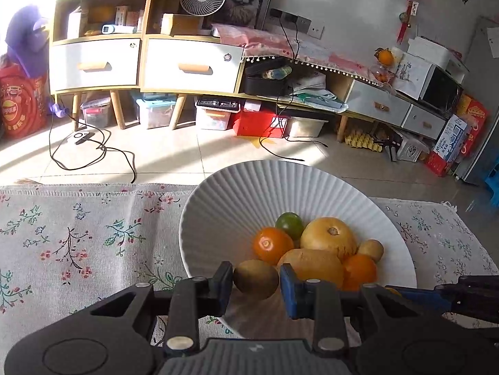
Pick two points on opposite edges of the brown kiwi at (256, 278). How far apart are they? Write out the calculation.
True span ≈ 2.4 cm
Opposite edges: (256, 259), (256, 300)
Span in pixels = 300 − 259 = 41 px
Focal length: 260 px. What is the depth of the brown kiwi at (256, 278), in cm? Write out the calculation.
Depth = focal length × true span ÷ span in pixels = 260 × 2.4 ÷ 41 = 15.2 cm
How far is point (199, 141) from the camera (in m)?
0.987
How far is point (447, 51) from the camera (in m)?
0.917
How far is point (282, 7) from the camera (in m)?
0.942
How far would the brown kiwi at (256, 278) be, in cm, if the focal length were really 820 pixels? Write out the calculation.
Depth = focal length × true span ÷ span in pixels = 820 × 2.4 ÷ 41 = 48.0 cm
